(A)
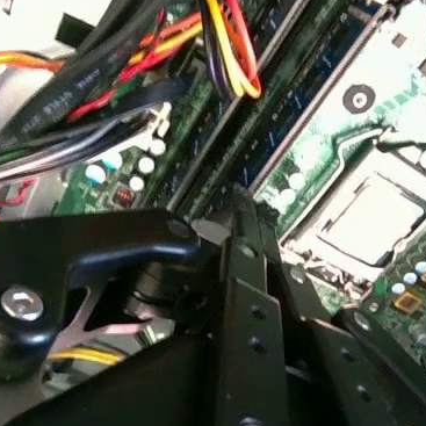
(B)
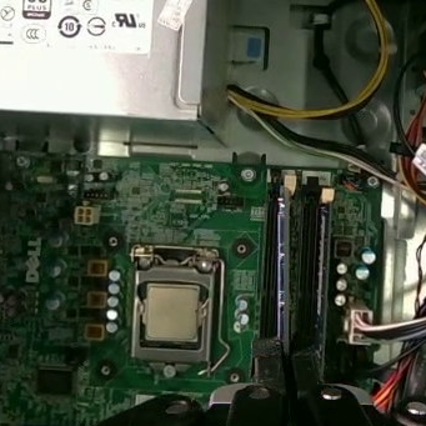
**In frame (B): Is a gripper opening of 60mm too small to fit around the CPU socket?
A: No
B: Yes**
A: No

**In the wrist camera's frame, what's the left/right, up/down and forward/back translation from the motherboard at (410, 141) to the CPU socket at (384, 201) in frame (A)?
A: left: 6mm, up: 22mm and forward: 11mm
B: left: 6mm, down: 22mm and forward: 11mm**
B: left: 6mm, down: 22mm and forward: 11mm

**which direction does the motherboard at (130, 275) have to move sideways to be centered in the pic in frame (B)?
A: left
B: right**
B: right

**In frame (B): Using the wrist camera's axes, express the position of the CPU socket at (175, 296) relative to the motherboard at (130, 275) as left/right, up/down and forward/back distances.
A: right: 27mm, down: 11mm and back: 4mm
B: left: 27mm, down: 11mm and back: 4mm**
A: right: 27mm, down: 11mm and back: 4mm

